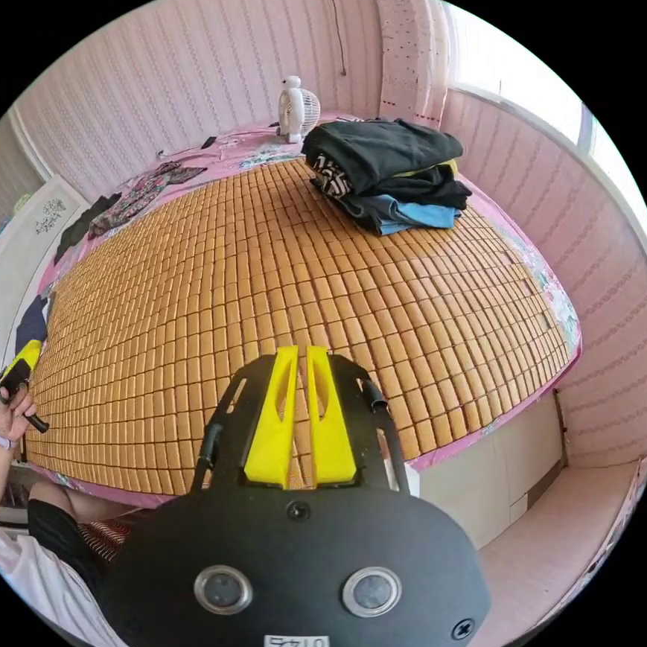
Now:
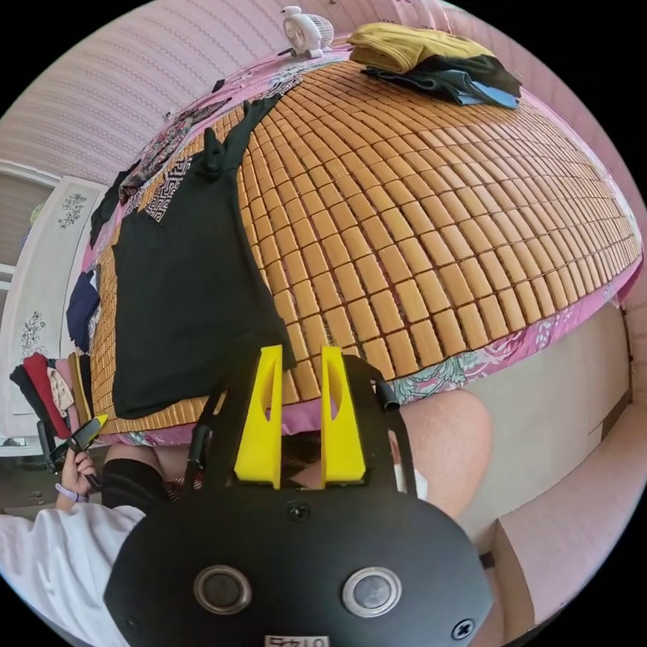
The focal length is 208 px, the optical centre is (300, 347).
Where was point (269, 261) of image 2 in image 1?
[167, 386]
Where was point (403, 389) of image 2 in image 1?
hidden
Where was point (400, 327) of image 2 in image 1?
hidden
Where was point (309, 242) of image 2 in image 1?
[194, 381]
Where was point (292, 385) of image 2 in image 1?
[170, 483]
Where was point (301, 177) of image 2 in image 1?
[205, 312]
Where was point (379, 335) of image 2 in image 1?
hidden
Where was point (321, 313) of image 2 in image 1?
[192, 439]
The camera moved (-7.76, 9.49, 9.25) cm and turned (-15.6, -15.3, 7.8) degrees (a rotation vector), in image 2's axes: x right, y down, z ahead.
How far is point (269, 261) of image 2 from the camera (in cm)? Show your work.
In image 1: (167, 386)
Lens distortion: too large to triangulate
Depth by eye ≈ 22.3 cm
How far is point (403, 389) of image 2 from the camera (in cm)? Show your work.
In image 1: hidden, so can't triangulate
Depth by eye ≈ 17.9 cm
